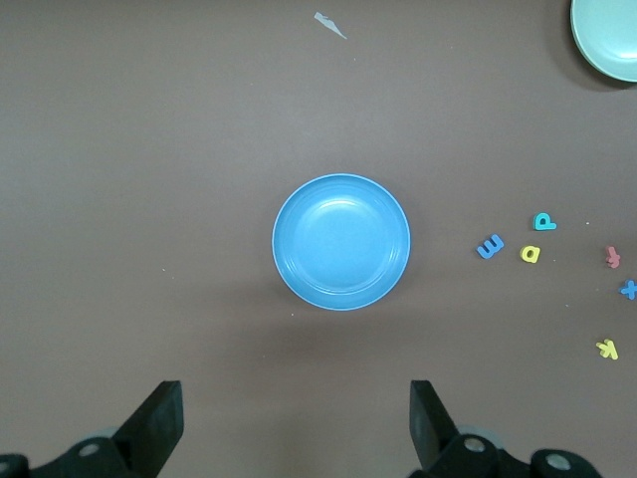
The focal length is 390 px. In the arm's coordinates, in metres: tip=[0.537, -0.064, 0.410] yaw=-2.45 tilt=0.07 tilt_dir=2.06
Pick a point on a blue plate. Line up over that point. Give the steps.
Blue plate: pixel (341, 228)
Spot straight below the gripper: (318, 241)
Error right in the image ≈ 0.034 m
Error up in the image ≈ 0.017 m
Image right, in the arm's axes = (cos(yaw), sin(yaw)) = (cos(-2.45), sin(-2.45)) = (-0.770, -0.638)
Image up, in the arm's axes = (-sin(yaw), cos(yaw)) = (0.638, -0.770)
Move = error right × image right + error up × image up = 0.034 × (-0.770, -0.638) + 0.017 × (0.638, -0.770) = (-0.015, -0.035) m
New position = tip + move = (0.537, -0.064) + (-0.015, -0.035) = (0.522, -0.099) m
Distance to move = √((-0.015)² + (-0.035)²) = 0.038 m
Lined up already (within 0.02 m)? 0.038 ≥ 0.02, so no
